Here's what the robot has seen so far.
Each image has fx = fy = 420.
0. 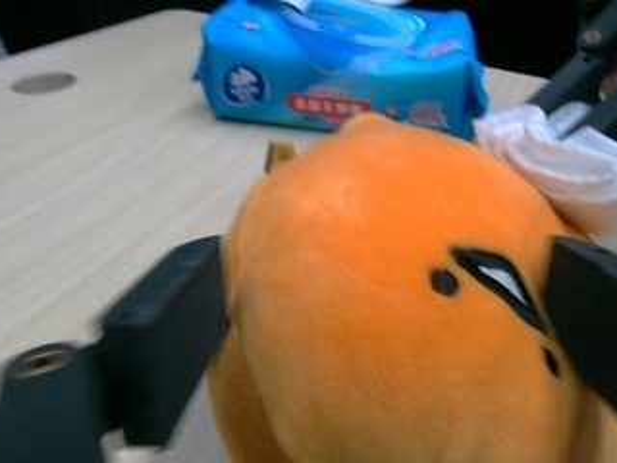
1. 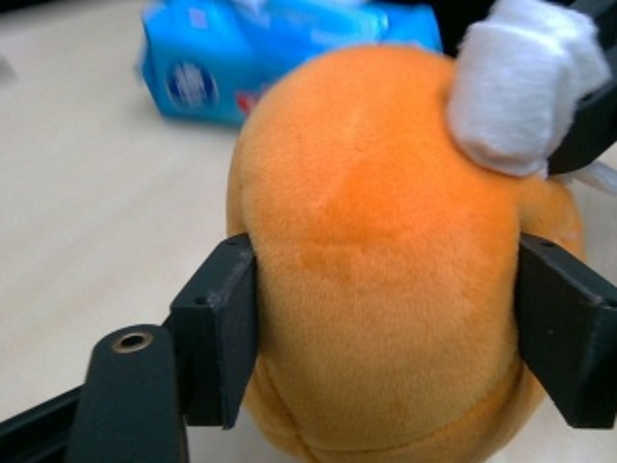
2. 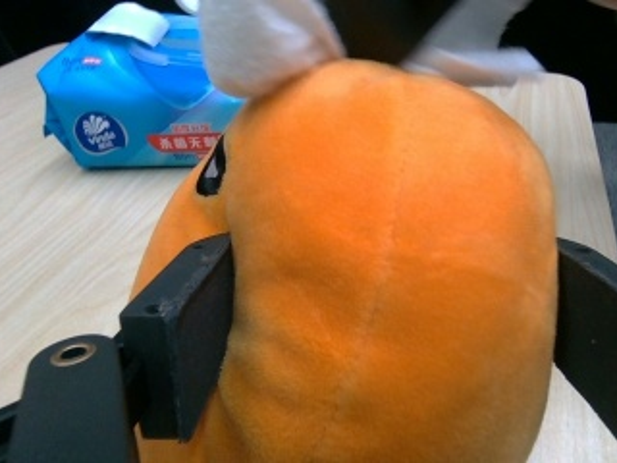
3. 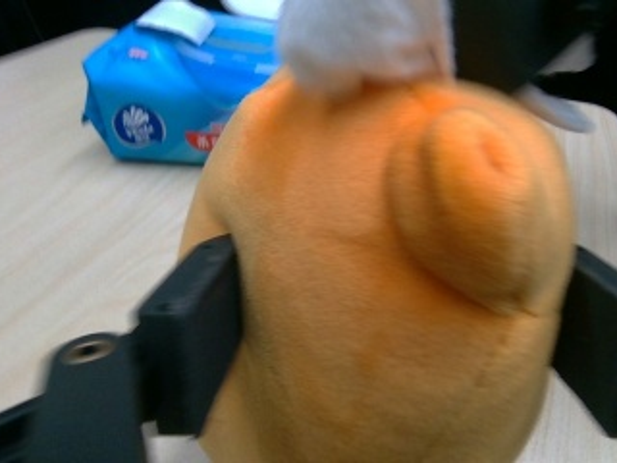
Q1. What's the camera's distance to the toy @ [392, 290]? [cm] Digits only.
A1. 6.7

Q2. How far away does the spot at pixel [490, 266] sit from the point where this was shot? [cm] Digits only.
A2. 6.1

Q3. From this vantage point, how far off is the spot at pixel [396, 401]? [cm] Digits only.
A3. 6.7

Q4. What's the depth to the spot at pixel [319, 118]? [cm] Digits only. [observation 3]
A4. 9.5

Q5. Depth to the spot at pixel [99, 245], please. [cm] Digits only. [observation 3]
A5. 24.4

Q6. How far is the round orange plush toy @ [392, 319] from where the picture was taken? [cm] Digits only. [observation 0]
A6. 7.5

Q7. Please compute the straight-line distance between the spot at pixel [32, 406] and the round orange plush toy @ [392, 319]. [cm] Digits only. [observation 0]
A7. 5.3

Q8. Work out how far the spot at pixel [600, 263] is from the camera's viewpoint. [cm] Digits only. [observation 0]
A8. 7.1

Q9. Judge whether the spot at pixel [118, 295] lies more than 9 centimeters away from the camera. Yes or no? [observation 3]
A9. Yes.

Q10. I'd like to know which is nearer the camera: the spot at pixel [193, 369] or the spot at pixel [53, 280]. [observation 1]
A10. spot at pixel [193, 369]

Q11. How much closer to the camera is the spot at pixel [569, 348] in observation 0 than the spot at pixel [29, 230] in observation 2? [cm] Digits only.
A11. 19.1

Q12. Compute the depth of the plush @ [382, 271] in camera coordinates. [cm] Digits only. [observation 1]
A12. 7.5

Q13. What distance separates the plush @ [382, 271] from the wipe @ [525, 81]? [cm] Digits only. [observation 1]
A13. 4.9

